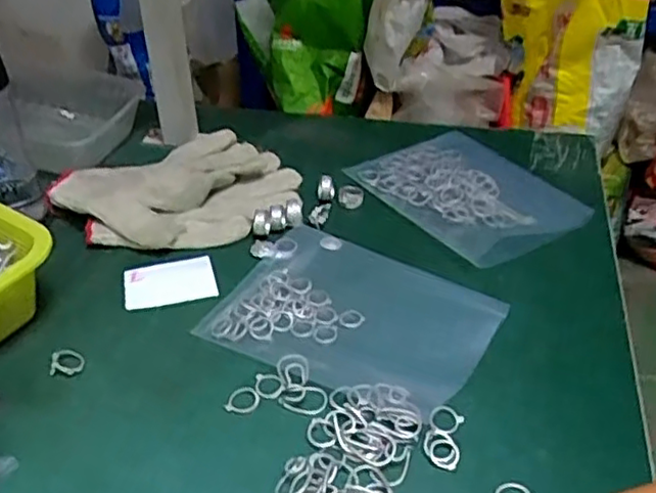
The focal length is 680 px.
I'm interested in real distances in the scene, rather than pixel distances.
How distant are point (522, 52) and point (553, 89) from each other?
5.17 inches

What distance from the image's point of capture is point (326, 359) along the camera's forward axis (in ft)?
1.61

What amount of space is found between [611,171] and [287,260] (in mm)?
1365

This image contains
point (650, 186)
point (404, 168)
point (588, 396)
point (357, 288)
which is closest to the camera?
point (588, 396)

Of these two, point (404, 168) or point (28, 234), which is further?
point (404, 168)

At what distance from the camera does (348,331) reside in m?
0.52

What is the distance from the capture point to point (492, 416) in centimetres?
45.2

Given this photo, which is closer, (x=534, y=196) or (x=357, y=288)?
(x=357, y=288)

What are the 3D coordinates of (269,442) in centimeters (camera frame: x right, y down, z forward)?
(-3.8, 12.7, 44.1)

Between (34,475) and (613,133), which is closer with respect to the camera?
(34,475)

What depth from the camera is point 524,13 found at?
154.8 cm

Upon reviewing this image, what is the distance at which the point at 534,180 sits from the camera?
2.150 ft

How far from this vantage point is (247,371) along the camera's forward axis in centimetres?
48.9

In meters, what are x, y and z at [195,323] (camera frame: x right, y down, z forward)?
(-0.103, 0.060, 0.531)

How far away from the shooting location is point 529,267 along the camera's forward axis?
0.57 metres

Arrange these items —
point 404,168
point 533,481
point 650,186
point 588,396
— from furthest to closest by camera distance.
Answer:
1. point 650,186
2. point 404,168
3. point 588,396
4. point 533,481

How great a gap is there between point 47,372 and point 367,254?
267mm

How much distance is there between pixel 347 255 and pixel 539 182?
20.7cm

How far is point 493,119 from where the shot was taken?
62.73 inches

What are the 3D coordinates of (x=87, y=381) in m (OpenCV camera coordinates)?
(-0.173, 0.097, 0.489)

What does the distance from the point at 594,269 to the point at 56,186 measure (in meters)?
0.49

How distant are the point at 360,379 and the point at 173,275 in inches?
7.82

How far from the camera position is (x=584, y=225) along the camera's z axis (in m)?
0.59
